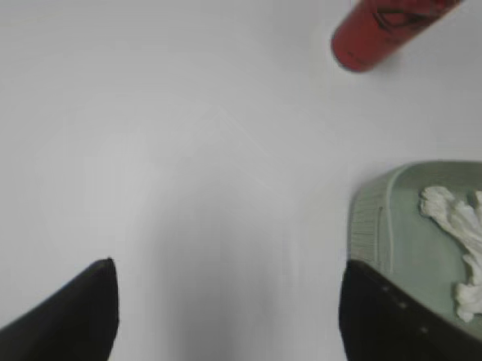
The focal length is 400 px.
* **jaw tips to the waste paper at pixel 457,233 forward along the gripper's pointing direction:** 0.283 m
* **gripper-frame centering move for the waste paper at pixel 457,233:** right: 0.248 m and down: 0.132 m
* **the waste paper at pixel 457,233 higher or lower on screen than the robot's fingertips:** higher
